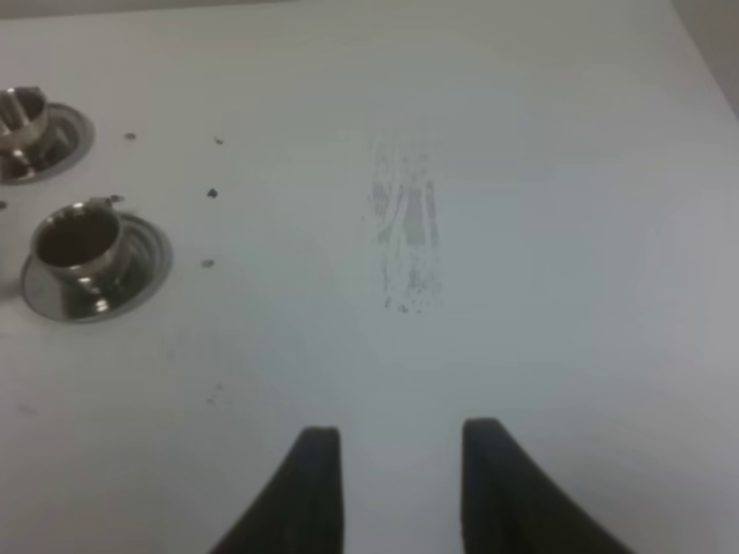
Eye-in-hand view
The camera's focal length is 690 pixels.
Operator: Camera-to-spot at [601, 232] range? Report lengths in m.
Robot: 0.490 metres
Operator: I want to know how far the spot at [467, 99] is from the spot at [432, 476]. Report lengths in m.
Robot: 0.339 metres
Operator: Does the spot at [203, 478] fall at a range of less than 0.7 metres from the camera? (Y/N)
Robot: Y
